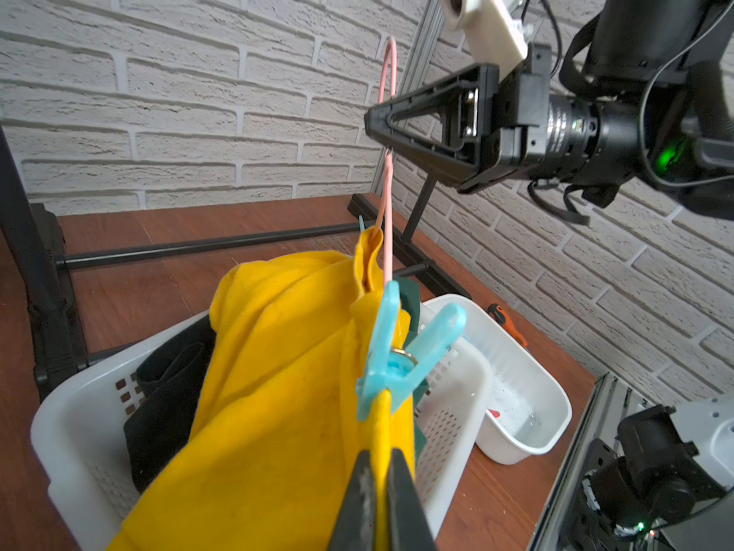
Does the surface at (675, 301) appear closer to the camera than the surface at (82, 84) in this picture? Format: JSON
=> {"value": false}
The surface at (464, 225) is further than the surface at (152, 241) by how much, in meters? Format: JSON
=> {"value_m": 0.305}
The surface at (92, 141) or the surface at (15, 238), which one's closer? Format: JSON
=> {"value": "surface at (15, 238)"}
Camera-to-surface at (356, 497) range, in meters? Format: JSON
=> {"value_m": 0.072}
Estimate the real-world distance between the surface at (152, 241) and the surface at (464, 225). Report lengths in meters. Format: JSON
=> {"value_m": 0.666}
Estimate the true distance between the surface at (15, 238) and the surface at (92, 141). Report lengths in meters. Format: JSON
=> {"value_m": 0.285}
